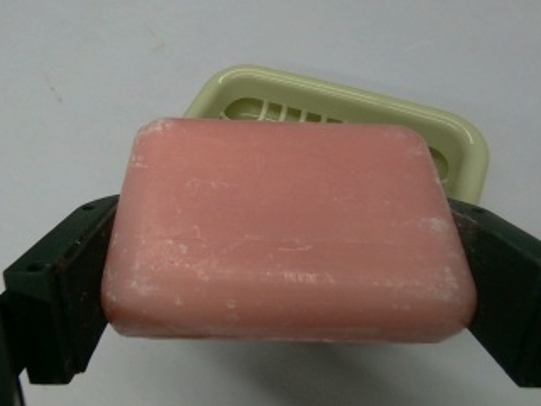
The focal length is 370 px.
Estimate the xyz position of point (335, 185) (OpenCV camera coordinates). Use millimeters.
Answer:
(14, -4, 80)

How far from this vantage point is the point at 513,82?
197 mm

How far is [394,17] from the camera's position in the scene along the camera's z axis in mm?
228

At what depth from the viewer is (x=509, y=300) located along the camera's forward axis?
2.90 inches

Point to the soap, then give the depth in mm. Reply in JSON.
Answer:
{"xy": [286, 232], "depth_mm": 72}

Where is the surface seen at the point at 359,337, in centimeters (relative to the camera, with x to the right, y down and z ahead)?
(1.7, 2.5, 7.1)

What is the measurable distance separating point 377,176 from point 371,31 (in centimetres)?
17.7

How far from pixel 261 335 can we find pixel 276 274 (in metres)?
0.012

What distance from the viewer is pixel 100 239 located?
0.077 metres

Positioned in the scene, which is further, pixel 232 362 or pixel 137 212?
pixel 232 362

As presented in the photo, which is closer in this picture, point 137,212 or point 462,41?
point 137,212

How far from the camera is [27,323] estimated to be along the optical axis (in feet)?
0.202

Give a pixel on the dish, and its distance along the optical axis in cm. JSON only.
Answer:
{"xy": [472, 148], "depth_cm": 14.2}

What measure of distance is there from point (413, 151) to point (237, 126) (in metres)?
0.041

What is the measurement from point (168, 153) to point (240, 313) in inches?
1.53

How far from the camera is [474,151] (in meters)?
0.142

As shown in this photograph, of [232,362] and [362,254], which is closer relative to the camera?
[362,254]

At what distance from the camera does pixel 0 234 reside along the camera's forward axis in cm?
18.0

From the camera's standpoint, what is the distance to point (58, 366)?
6.4 centimetres
